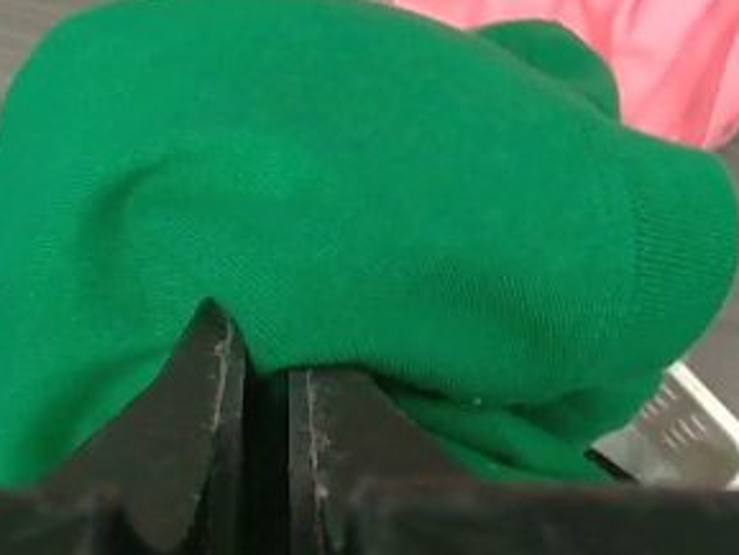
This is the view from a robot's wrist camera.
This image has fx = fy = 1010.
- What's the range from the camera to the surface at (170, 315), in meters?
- around 0.12 meters
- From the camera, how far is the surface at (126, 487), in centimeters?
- around 8 centimeters
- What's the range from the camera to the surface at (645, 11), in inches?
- around 16 inches
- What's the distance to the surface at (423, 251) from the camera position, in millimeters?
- around 130 millimeters
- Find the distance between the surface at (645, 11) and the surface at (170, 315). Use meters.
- around 0.33 meters
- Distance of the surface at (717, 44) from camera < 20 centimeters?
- no
